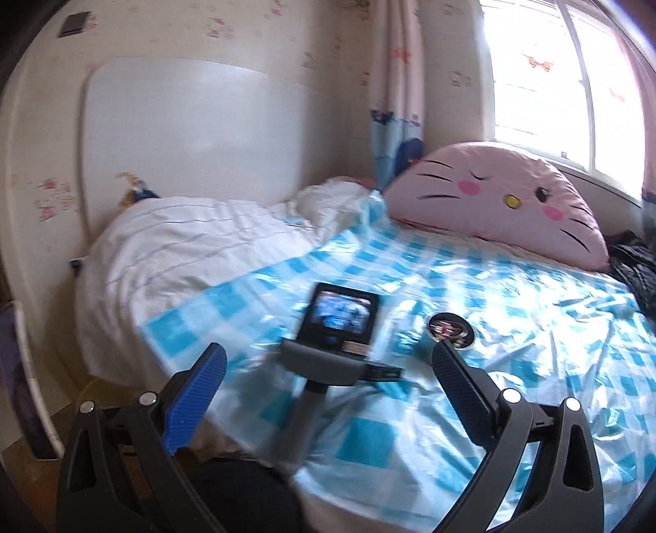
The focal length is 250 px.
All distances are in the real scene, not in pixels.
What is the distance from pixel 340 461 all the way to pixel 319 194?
909 millimetres

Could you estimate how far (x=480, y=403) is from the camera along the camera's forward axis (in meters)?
0.07

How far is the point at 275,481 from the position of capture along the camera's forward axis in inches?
6.70

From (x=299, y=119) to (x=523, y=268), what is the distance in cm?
106.1

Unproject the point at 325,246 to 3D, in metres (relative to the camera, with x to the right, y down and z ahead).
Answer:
(-0.012, -0.079, 0.686)

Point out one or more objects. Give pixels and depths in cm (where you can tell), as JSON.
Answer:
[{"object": "headboard", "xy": [185, 131], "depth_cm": 54.9}, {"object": "pink cat-face pillow", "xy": [504, 205], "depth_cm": 78.7}, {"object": "dark garment", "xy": [634, 267]}, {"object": "window", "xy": [545, 78]}, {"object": "white striped duvet", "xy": [181, 246], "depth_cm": 37.3}]

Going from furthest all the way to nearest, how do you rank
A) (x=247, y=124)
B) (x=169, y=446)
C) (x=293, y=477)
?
(x=247, y=124), (x=293, y=477), (x=169, y=446)

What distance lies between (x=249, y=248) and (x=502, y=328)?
526 millimetres

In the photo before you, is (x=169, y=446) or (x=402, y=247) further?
(x=402, y=247)

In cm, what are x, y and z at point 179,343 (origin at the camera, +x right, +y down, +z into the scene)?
(-19.0, 8.6, 27.1)

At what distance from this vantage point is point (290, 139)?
0.93m

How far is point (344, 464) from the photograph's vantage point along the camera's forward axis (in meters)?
0.19

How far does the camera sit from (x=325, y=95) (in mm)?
1030

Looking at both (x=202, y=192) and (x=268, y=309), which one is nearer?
(x=268, y=309)

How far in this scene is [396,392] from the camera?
30.4 centimetres

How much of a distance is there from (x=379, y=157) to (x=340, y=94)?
1.654 ft

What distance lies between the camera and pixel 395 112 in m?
0.92

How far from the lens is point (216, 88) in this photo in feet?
1.88
